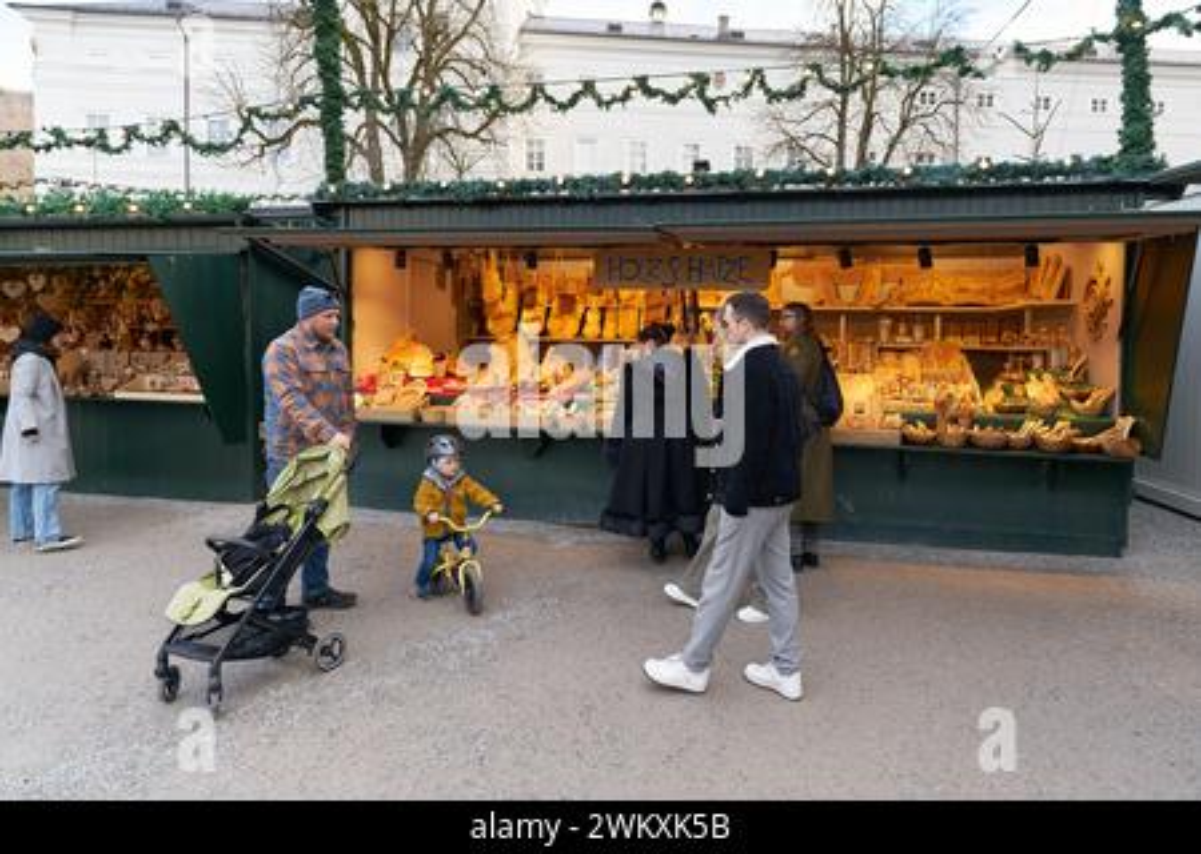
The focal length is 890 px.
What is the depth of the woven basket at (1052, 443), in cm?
674.6
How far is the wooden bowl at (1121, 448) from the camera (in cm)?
660.5
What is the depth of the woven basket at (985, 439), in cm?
689.8
